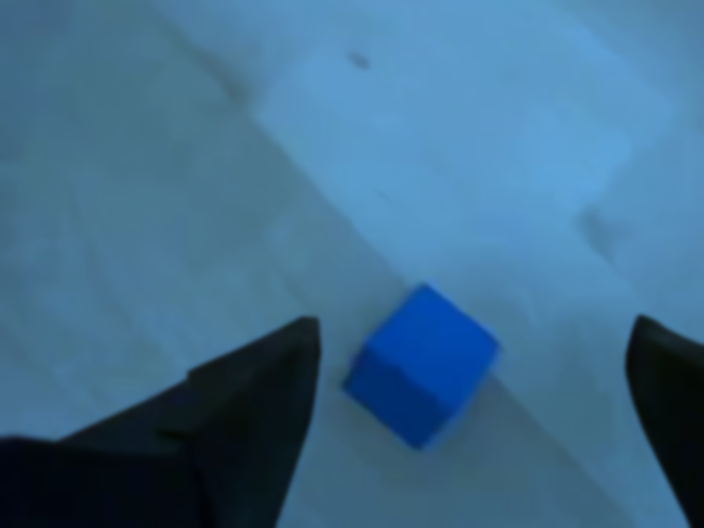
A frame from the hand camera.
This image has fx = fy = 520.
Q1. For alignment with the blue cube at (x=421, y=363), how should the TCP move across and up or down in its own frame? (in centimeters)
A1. 1.3 centimetres to the left, 2.5 centimetres down

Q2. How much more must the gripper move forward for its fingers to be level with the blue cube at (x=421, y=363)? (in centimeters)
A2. 2.7 centimetres

